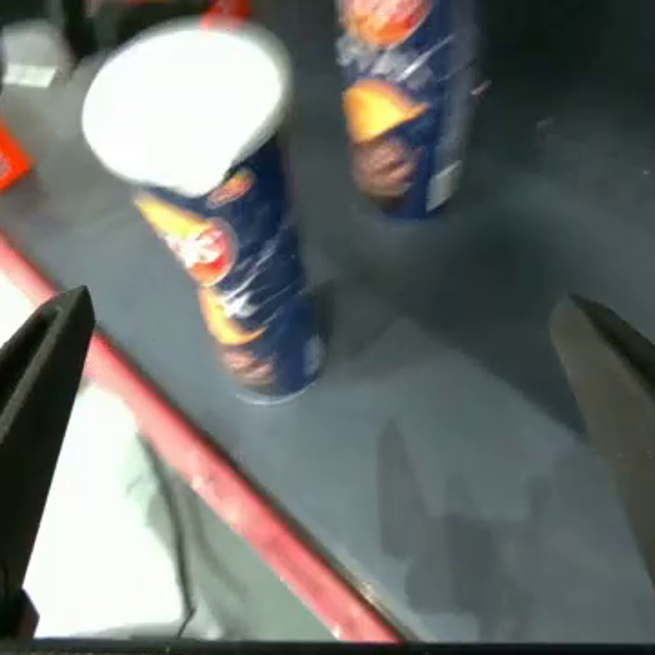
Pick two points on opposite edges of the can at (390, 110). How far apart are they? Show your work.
Physical size ≈ 7.7 cm
Edge pixels: (344, 110), (472, 110)
Apparent size = 472 − 344 = 128 px
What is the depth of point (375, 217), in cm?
43.5
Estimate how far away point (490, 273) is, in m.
0.40
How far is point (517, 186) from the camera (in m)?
0.43
